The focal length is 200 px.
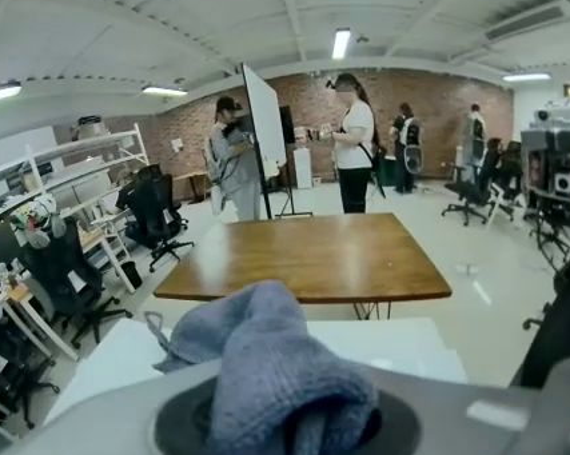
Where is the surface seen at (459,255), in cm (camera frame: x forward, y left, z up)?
(161.6, -171.4, -22.1)

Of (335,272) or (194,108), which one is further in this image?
(194,108)

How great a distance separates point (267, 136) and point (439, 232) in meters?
2.131

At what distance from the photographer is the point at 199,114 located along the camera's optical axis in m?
4.327

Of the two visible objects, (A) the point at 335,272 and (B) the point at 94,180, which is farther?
(B) the point at 94,180

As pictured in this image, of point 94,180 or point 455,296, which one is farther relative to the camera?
point 94,180

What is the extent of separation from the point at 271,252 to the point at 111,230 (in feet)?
8.320

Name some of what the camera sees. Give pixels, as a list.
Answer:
- cloth (272, 378)

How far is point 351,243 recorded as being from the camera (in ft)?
2.526

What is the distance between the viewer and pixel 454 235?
1.933 m

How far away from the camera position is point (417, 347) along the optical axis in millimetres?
329

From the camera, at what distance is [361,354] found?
13.68 inches

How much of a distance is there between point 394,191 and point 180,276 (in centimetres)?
381.7

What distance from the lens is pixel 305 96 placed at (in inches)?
156.65

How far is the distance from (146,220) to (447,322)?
9.654 ft

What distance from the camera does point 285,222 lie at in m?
1.030

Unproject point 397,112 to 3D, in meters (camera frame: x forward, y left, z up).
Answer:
(3.698, -2.319, 2.432)

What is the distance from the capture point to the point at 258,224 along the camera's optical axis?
104.8cm
